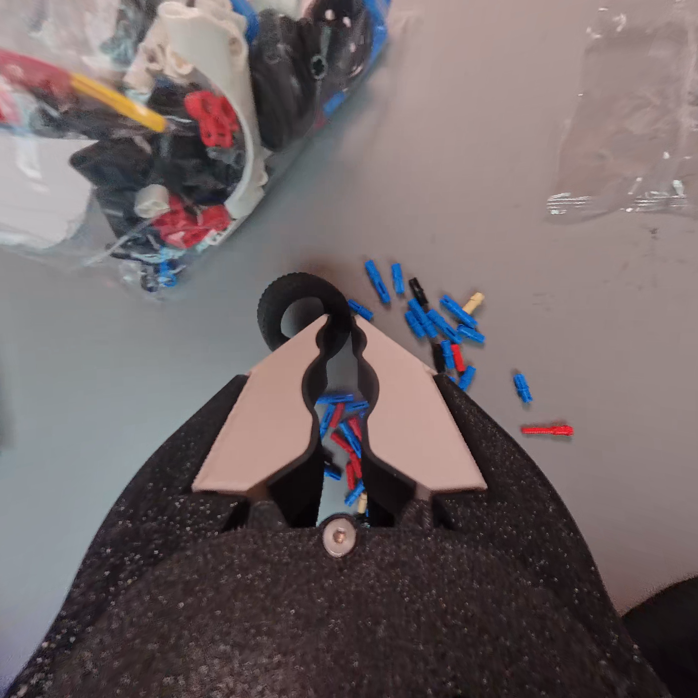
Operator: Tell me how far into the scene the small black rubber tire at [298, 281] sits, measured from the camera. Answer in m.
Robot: 0.133 metres
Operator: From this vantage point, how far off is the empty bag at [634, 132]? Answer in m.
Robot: 0.147 metres
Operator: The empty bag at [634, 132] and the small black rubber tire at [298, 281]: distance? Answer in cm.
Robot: 18.4 centimetres
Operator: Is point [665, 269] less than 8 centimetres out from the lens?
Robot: No
